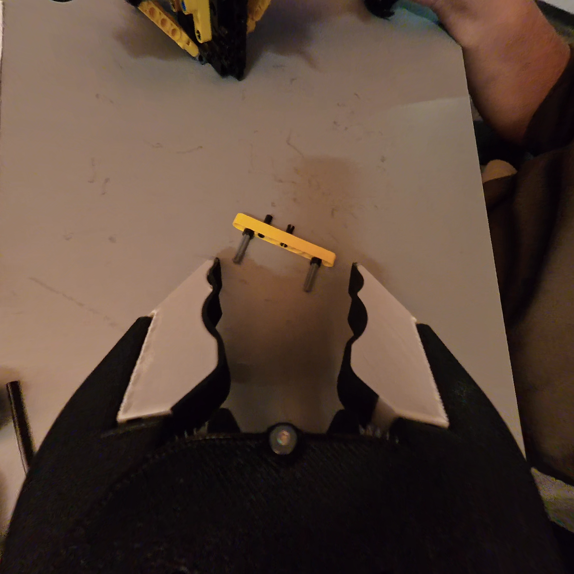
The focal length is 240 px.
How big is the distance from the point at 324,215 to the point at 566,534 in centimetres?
39.1

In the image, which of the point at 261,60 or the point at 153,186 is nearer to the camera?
the point at 153,186

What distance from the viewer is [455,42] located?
0.268m

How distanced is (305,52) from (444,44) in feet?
0.558

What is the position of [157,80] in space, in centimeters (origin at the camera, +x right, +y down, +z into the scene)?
(-9.4, -15.0, 17.6)

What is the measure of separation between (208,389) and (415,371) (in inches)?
2.37

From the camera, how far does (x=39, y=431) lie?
0.372ft

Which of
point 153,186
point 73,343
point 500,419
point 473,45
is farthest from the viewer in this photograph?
point 473,45

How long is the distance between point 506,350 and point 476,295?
4.4 cm

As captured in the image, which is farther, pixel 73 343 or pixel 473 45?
pixel 473 45

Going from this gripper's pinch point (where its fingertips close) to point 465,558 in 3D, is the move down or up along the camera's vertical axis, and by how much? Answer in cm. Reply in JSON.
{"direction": "down", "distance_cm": 5.7}

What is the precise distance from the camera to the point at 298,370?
145mm

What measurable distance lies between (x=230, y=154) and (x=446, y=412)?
188 mm

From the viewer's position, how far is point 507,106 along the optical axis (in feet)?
0.995

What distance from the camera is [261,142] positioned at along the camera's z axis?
0.181 metres

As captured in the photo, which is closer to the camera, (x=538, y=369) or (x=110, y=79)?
(x=110, y=79)

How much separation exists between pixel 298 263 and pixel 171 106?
0.477 feet

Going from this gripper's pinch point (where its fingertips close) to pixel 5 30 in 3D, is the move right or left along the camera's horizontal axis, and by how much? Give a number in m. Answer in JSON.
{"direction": "left", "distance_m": 0.187}

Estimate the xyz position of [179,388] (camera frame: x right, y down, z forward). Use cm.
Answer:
(-2.9, 2.8, 6.6)

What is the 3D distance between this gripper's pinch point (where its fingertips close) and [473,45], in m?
0.345

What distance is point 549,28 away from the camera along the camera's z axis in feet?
0.866

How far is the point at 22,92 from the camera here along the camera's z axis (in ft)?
0.499

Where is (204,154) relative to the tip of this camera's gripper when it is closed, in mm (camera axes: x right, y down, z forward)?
(-58, -78, 16)

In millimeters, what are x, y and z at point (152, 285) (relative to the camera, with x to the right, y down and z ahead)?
(-78, -1, 140)

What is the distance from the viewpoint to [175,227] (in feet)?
0.498

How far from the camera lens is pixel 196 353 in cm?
7.7

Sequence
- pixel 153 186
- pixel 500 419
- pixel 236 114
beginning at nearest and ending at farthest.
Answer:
pixel 500 419
pixel 153 186
pixel 236 114
